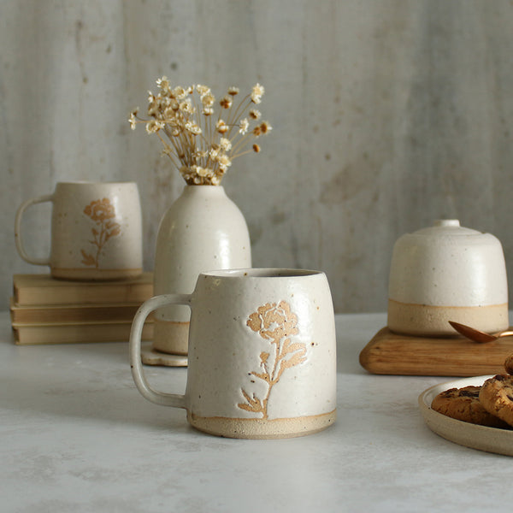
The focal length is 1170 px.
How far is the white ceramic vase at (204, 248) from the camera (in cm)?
96.2
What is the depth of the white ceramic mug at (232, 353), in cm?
74.7
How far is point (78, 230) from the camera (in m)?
1.08
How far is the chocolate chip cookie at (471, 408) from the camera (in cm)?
74.6
